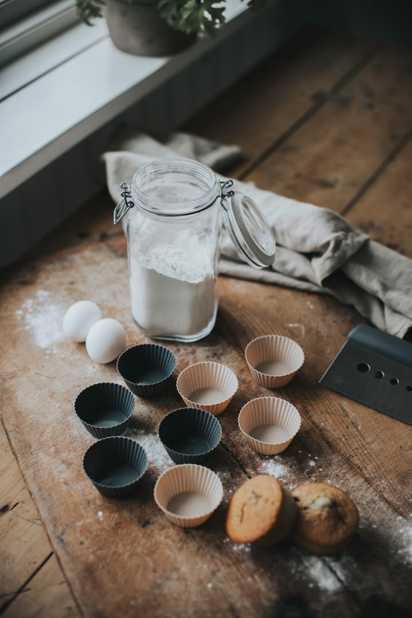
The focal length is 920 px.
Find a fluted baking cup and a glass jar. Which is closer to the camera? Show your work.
Fluted baking cup: at (188, 494), depth ≈ 88.0 cm
Glass jar: at (183, 245), depth ≈ 98.9 cm
Compare the depths: 88.0 < 98.9
Closer: fluted baking cup
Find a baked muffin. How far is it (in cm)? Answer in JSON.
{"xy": [324, 518], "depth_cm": 83.1}
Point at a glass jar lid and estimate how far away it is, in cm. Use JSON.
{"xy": [249, 231], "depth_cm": 97.8}
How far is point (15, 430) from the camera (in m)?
0.935
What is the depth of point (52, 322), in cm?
105.5
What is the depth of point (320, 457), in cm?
91.5
